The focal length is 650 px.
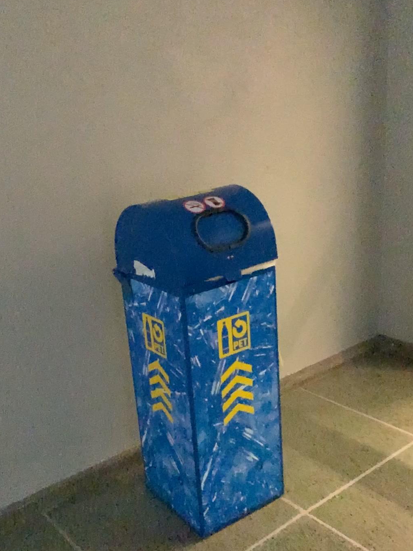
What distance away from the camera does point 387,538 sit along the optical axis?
6.74ft

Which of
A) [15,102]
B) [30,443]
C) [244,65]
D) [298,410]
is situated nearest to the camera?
[15,102]

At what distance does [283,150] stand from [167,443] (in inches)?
52.6

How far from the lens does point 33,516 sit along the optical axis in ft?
7.33

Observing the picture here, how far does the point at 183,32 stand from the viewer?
234 centimetres

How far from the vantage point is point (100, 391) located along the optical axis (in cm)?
239

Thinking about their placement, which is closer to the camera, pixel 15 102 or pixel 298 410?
pixel 15 102

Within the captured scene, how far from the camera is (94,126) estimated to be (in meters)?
2.18

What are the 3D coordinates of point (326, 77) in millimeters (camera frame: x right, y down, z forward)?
(513, -847, 2856)

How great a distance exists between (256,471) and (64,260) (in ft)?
3.15

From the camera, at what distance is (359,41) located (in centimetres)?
296

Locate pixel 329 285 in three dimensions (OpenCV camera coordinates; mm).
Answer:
(587, 48, 3138)

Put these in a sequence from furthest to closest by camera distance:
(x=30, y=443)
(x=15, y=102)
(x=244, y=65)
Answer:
(x=244, y=65), (x=30, y=443), (x=15, y=102)

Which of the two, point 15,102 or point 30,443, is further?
point 30,443

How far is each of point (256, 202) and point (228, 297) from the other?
335mm

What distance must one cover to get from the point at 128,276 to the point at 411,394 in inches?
62.6

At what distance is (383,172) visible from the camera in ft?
10.5

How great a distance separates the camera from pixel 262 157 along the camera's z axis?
270 cm

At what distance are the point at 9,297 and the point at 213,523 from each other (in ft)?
3.31

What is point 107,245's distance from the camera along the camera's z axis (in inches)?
90.4

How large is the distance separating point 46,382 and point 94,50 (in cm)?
113

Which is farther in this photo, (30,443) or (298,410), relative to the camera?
(298,410)

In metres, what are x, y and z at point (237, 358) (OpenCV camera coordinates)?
(0.10, 0.26, 2.02)
